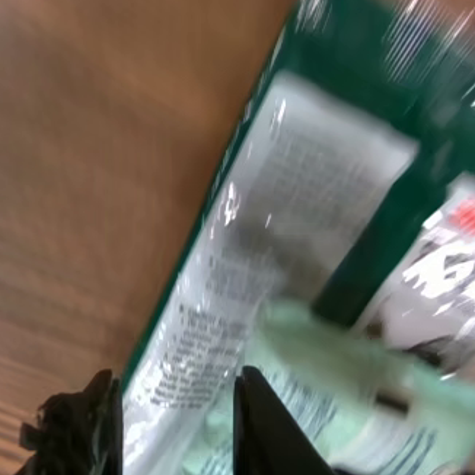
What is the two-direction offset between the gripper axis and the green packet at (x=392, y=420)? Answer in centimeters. right by 7.1 centimeters; down by 5.4 centimeters
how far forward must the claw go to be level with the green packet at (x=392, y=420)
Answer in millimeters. 43 millimeters
